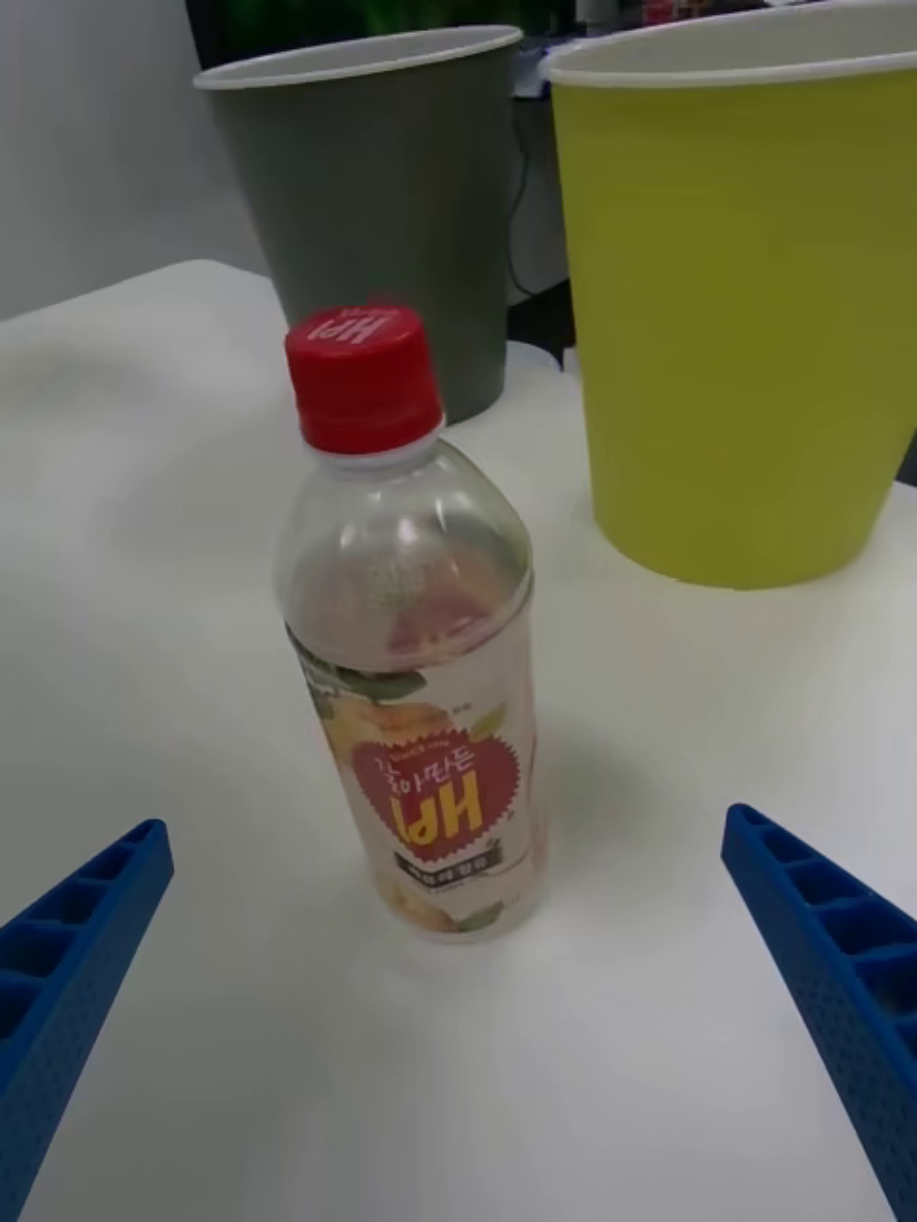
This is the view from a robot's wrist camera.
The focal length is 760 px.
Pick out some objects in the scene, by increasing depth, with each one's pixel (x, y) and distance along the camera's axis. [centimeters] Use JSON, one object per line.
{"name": "plastic bottle", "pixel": [405, 577], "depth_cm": 17.3}
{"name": "yellow-green paper cup", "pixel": [740, 193], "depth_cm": 26.6}
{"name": "gray paper cup", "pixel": [377, 168], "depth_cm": 44.0}

